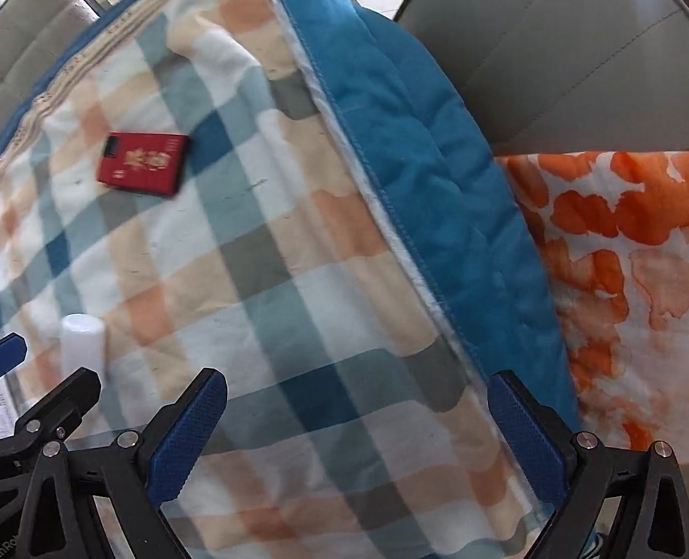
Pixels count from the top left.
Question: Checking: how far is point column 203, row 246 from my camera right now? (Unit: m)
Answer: 0.136 metres

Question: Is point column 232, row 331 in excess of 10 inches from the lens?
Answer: no

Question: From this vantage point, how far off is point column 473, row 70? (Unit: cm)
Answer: 13.5 centimetres

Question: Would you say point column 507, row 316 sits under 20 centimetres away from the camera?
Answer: yes

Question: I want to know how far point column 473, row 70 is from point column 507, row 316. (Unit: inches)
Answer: 5.2 inches

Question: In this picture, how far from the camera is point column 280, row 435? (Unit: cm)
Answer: 13.6 centimetres

